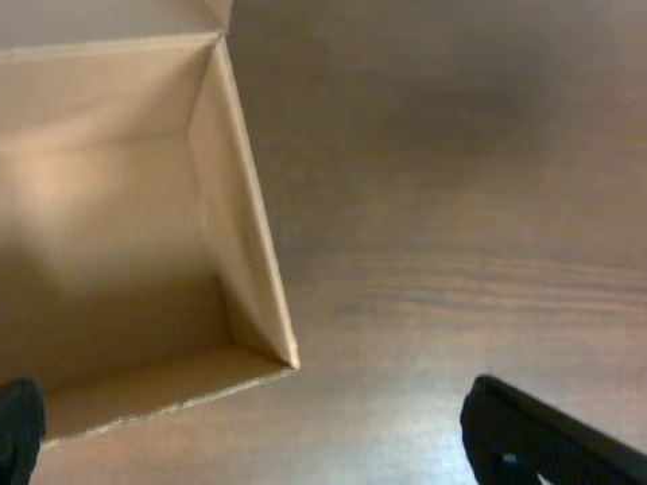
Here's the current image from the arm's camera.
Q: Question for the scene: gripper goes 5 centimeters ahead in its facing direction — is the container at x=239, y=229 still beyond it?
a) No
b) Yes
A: b
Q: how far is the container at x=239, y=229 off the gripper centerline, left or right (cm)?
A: Left by 0.9 centimeters.
